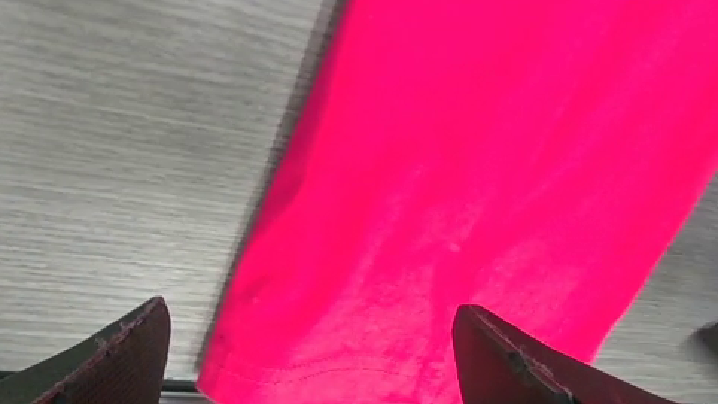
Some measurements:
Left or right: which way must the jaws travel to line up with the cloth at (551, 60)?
Right.
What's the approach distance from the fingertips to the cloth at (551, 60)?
Roughly 0.116 m.
